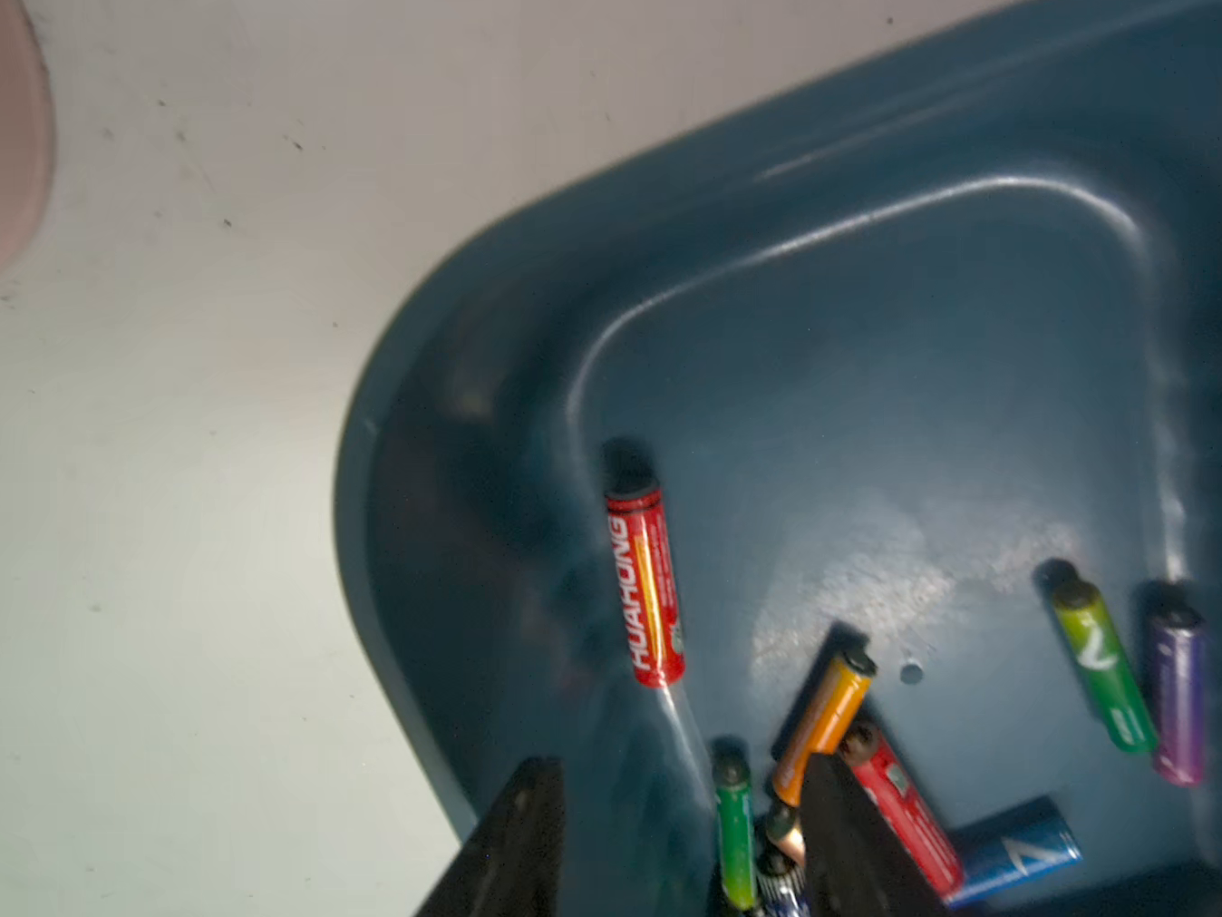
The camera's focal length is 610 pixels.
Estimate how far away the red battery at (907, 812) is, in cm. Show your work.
Real size ≈ 5.3 cm
Opposite edges: (850, 728), (958, 887)
Size in the image = √((958 - 850)² + (887 - 728)²) = 192 px
Distance from the camera = focal length × real size / size in the image = 610 × 5.3 / 192 = 16.8 cm
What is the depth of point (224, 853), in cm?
20.3
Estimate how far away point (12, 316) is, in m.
0.151
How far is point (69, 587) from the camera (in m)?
0.174
